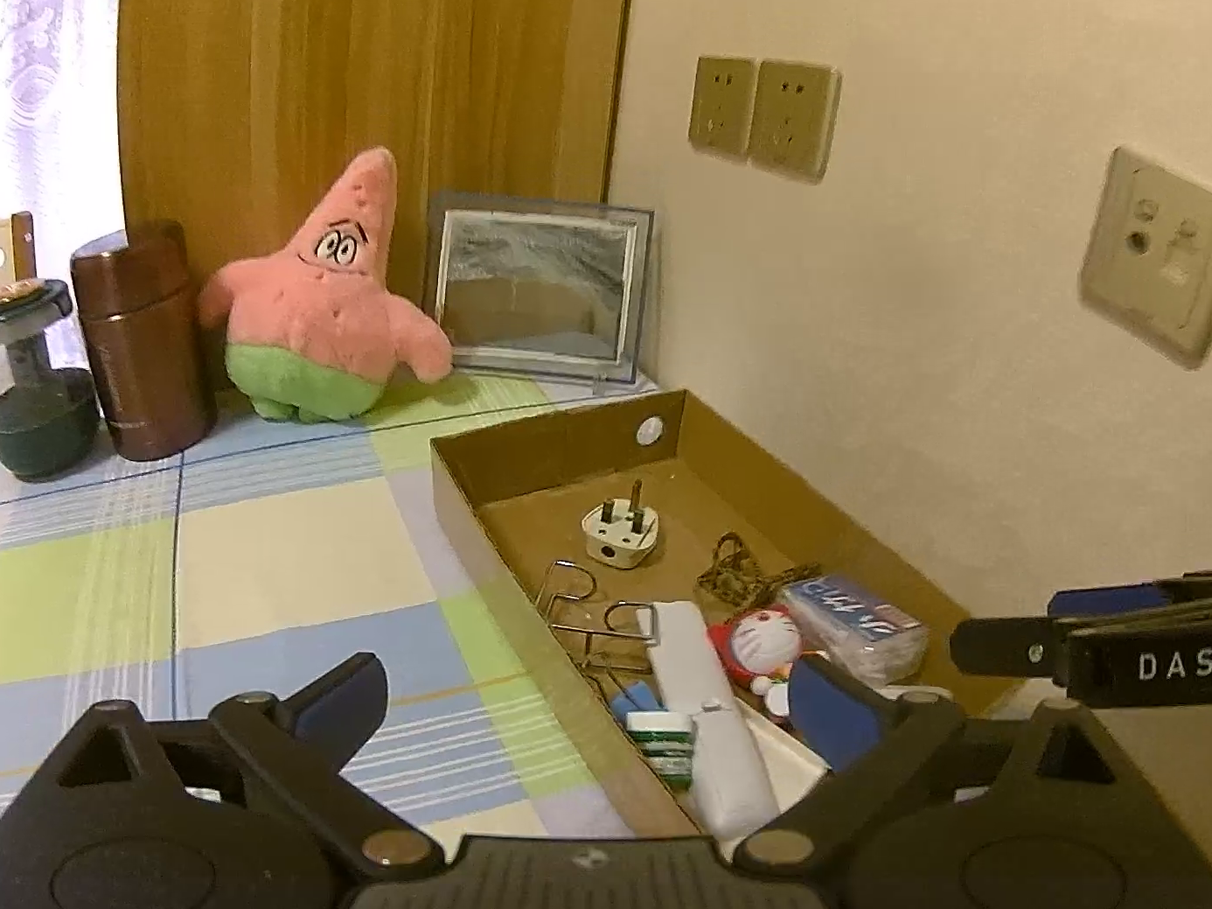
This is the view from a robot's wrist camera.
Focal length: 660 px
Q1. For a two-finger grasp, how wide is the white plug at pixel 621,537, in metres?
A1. About 0.056 metres.

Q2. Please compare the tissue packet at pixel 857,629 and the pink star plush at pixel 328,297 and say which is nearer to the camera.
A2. The closer one is the tissue packet.

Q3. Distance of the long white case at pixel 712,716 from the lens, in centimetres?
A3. Approximately 31.0 centimetres.

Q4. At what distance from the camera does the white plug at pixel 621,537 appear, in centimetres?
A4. It's roughly 42.5 centimetres from the lens.

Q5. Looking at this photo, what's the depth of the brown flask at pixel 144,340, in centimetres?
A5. I'd estimate 43.6 centimetres.

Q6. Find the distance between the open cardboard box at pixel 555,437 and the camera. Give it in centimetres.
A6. Looks like 47.1 centimetres.

